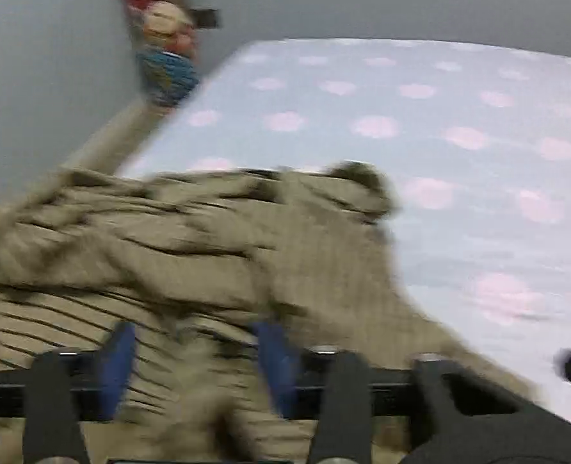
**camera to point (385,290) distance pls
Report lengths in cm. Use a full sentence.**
From the lens, point (385,290) is about 36 centimetres away.

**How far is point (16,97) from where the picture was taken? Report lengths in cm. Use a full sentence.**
Point (16,97) has a depth from the camera of 116 centimetres.

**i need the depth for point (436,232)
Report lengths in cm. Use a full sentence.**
The distance from the camera to point (436,232) is 52 centimetres.

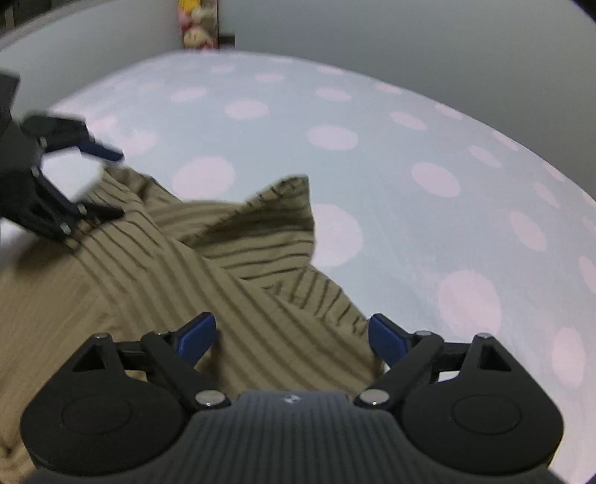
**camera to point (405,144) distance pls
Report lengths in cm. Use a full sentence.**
From the lens, point (405,144) is about 35 centimetres away.

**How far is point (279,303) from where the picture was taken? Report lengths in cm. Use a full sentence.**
Point (279,303) has a depth from the camera of 15 centimetres.

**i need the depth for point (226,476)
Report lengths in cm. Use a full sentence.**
The distance from the camera to point (226,476) is 3 centimetres.

